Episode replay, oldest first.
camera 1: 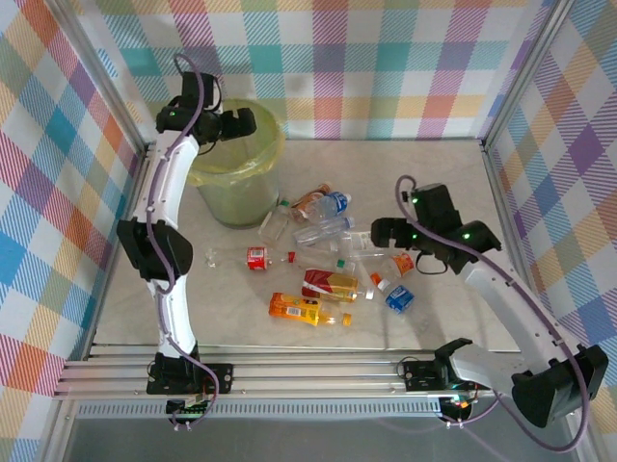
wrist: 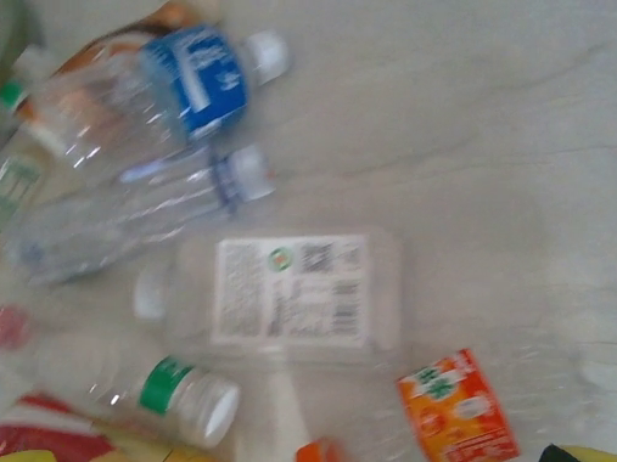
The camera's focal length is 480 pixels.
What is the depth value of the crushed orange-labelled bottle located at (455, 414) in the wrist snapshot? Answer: 8.8 inches.
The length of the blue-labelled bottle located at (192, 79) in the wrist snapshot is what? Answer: 6.9 inches.
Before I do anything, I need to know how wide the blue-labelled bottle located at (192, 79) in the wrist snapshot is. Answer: 2.5 inches.
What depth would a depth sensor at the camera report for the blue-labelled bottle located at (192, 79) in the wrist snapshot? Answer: 11.2 inches.
